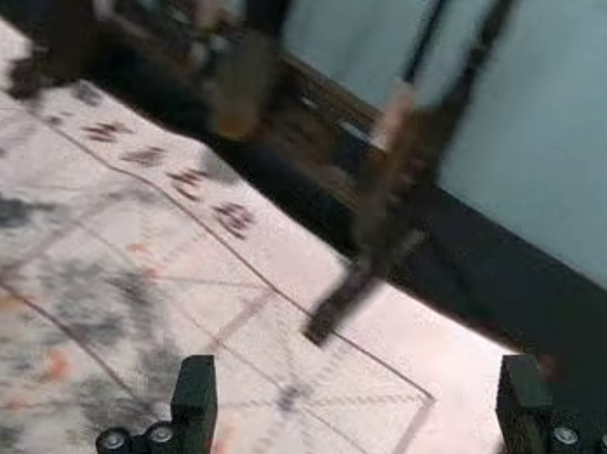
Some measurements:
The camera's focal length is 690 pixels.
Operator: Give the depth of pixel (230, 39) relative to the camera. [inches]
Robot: 13.1
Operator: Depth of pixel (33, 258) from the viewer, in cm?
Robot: 35.3
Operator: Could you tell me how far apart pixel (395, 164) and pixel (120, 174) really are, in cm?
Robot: 17.0
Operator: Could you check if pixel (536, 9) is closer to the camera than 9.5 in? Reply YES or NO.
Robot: NO
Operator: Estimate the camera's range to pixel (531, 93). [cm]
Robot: 41.7
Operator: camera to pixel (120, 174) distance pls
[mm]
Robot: 407
